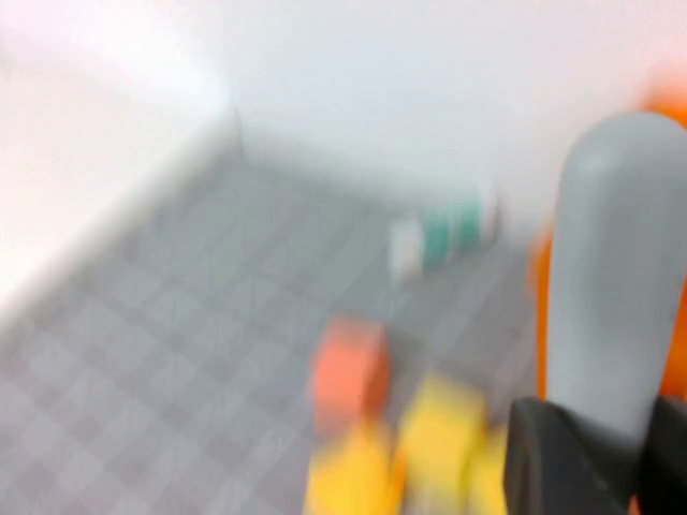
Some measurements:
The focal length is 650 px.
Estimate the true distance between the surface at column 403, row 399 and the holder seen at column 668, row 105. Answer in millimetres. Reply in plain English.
The segment joining the surface at column 403, row 399 and the holder seen at column 668, row 105 has a length of 220 mm.

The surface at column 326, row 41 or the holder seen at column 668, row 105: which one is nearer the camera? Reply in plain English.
Looking at the surface at column 326, row 41 and the holder seen at column 668, row 105, the camera sits closer to the holder seen at column 668, row 105.

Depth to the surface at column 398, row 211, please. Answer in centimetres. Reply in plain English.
The surface at column 398, row 211 lies at roughly 53.9 cm from the camera.

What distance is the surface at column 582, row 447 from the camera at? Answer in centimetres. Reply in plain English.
From the lens, the surface at column 582, row 447 is about 9.6 cm away.

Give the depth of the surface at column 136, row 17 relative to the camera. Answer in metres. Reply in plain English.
Relative to the camera, the surface at column 136, row 17 sits at a depth of 0.648 m.

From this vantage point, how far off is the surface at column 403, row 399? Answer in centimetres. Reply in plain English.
The estimated depth of the surface at column 403, row 399 from the camera is 40.7 cm.

